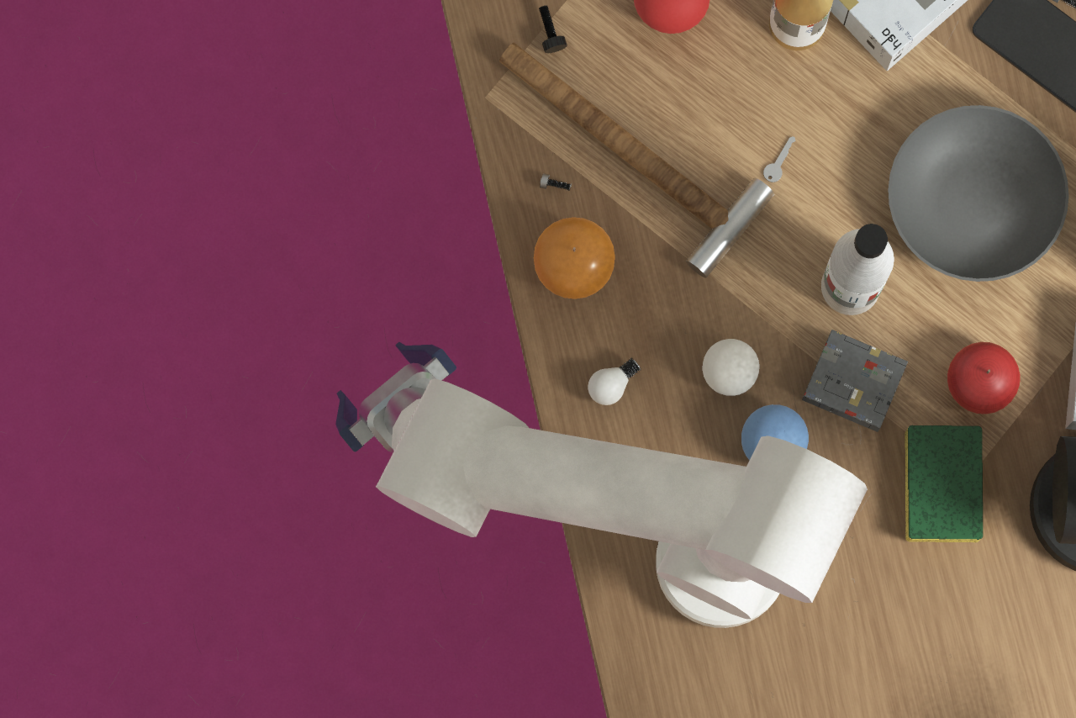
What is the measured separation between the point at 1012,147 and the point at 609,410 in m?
0.488

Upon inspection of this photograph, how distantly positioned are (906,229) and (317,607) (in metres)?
1.100

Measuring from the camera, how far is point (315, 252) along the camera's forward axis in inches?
163.12

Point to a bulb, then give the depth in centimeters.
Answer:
(611, 382), 325.7 centimeters

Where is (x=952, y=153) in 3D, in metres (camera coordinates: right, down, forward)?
(0.420, -0.208, 3.323)

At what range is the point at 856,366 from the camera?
3.265 m

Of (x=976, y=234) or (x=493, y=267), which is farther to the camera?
(x=493, y=267)

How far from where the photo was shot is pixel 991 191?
3.319 m

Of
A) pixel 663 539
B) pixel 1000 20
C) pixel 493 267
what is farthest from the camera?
pixel 493 267

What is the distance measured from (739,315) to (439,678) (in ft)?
3.038

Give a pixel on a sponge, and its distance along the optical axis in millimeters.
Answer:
[944, 483], 3240 millimeters

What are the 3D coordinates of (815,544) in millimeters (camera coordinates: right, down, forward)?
(231, 154, 2730)

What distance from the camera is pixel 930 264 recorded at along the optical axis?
10.720ft

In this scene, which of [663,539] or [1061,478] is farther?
[1061,478]

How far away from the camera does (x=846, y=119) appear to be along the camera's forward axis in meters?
3.337

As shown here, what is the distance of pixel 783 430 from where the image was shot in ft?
10.555

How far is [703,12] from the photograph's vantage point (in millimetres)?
3309

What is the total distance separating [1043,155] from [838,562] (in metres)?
0.461

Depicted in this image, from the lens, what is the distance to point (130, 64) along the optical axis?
4.187m
